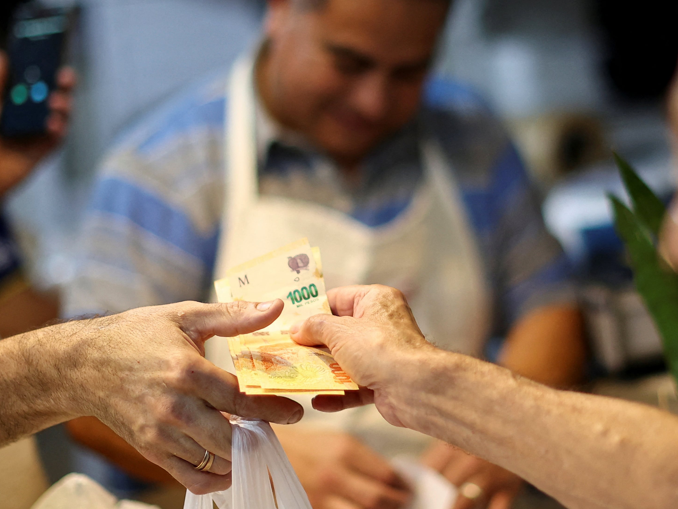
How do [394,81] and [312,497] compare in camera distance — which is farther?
[394,81]

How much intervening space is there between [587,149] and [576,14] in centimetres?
39

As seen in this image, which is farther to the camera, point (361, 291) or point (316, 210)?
point (316, 210)

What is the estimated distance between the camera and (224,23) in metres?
3.61

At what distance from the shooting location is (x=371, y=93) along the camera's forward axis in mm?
1628

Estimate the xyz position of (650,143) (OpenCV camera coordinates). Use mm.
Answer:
(891, -318, 2850)

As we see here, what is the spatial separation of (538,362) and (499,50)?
4.89 feet

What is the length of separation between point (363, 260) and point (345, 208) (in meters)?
0.11

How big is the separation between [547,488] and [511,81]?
7.85ft

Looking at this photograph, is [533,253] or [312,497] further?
[533,253]

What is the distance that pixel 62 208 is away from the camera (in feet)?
12.7

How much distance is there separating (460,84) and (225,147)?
608 mm

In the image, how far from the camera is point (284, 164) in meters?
1.74

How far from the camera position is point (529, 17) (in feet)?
9.57

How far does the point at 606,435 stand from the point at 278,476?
26 cm

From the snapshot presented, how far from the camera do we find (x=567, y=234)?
2727 mm

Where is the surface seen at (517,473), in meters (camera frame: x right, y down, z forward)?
(0.14, 0.17, 0.77)

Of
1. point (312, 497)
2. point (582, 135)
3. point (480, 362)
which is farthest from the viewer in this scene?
point (582, 135)

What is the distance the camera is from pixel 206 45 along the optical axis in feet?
11.9

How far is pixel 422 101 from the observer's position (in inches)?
75.5

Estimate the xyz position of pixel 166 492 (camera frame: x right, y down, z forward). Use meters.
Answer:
(-0.26, 0.36, 1.51)

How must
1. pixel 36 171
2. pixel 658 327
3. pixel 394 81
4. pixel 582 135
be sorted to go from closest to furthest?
pixel 658 327, pixel 394 81, pixel 582 135, pixel 36 171

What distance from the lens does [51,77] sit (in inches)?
70.0
